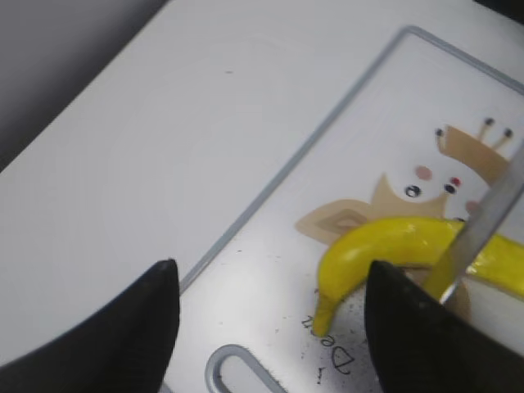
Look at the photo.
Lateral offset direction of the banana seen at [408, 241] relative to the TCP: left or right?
right
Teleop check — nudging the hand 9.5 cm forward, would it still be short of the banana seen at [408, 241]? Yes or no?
Yes.
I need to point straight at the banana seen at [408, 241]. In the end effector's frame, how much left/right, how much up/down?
Right 9.5 cm, then down 6.0 cm.
